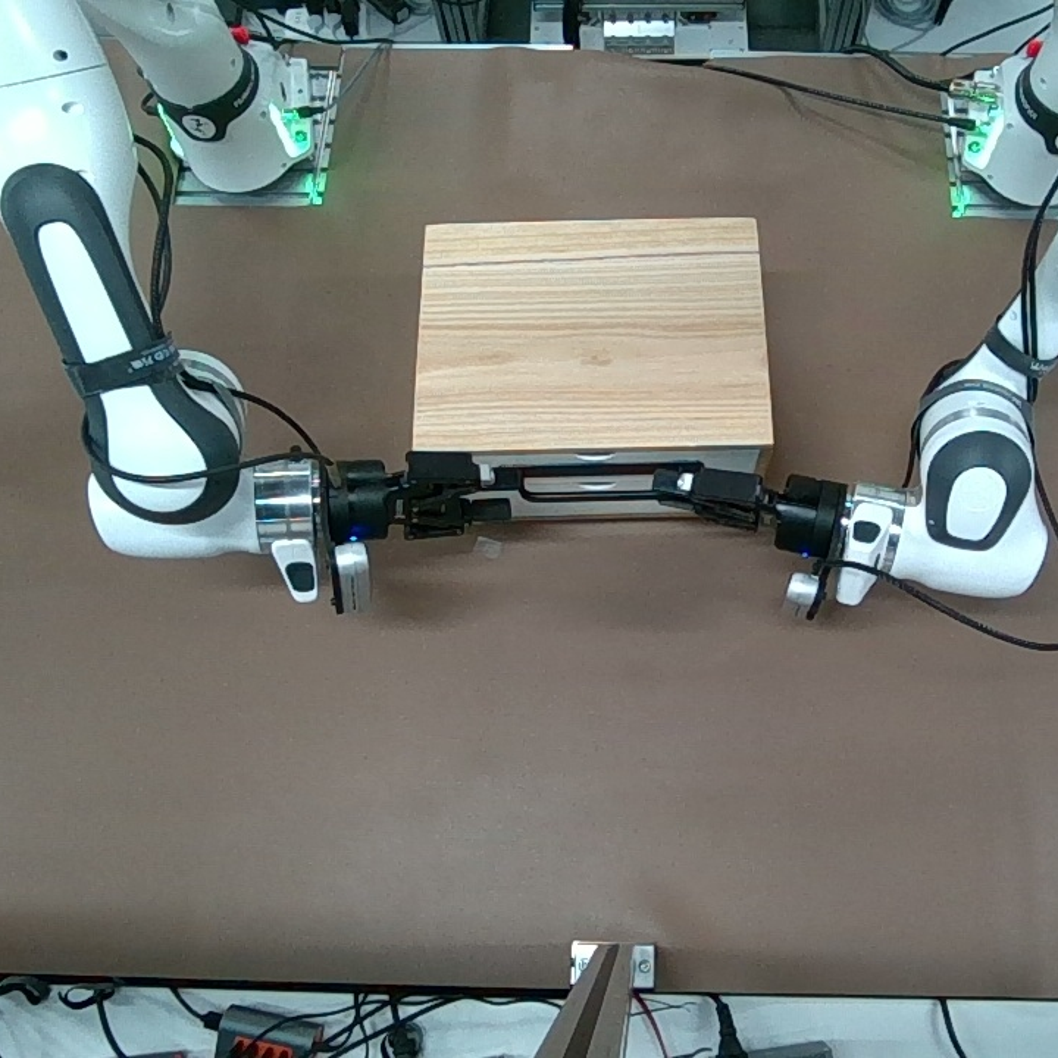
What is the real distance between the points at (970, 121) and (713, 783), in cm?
92.2
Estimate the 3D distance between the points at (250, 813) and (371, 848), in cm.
13.6
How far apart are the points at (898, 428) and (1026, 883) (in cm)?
52.5
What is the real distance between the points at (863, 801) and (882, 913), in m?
0.111
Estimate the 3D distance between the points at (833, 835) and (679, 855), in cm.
16.4
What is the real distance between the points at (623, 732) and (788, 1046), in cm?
34.7
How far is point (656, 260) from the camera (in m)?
0.983
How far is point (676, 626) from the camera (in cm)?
108.2
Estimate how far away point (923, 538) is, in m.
0.862
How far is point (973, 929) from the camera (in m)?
0.978
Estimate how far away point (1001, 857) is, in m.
1.000
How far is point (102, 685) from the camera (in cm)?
106.0
